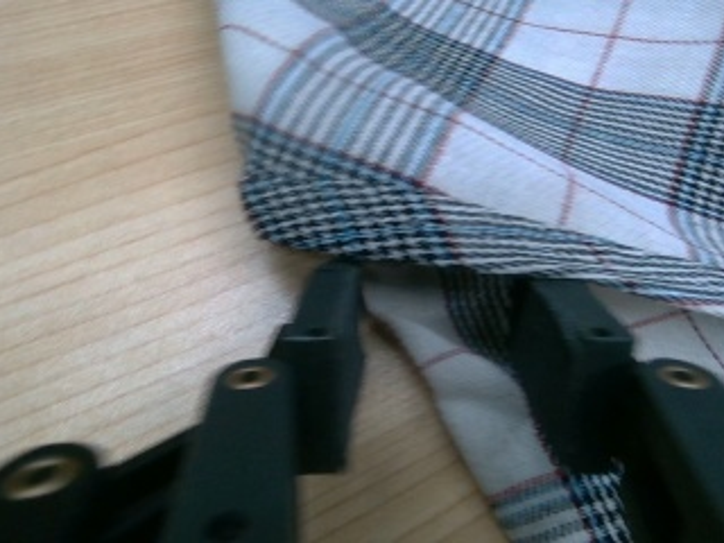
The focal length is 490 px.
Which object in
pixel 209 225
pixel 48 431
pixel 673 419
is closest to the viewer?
pixel 673 419

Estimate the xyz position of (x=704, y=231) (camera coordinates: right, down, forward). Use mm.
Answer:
(75, -9, 102)

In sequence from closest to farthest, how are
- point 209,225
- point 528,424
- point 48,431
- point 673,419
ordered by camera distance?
1. point 673,419
2. point 528,424
3. point 48,431
4. point 209,225

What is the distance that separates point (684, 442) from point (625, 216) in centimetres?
6.2

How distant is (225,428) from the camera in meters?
0.059

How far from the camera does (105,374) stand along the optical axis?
11.0cm

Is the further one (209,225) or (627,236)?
(209,225)

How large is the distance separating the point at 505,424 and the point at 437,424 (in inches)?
0.85

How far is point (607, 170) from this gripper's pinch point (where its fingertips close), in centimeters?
5.5

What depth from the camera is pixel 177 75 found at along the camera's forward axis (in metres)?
0.148

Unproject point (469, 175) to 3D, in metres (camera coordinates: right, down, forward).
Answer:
(0.024, -0.021, 0.108)

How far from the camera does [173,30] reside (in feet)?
0.516

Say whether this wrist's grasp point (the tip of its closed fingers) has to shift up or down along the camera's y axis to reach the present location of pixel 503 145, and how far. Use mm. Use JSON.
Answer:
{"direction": "up", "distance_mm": 37}

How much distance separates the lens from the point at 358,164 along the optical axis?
0.102m

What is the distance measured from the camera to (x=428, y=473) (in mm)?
99

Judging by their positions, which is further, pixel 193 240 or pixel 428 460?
pixel 193 240

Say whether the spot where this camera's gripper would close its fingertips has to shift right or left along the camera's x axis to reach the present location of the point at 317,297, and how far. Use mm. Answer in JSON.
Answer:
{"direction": "left", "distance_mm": 23}

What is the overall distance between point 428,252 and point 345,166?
0.026 metres

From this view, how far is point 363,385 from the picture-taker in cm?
10.5

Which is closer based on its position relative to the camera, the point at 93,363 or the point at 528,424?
the point at 528,424

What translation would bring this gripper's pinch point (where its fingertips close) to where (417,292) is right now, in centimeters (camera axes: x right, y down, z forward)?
(-0.5, -0.3, -1.8)

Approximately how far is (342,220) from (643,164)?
7.8 cm

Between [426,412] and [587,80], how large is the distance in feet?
0.335

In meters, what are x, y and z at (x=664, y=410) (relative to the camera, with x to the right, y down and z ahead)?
(0.038, 0.018, 0.059)

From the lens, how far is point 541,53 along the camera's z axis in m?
0.140

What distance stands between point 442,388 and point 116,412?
0.227 feet

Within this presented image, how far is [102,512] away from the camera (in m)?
0.060
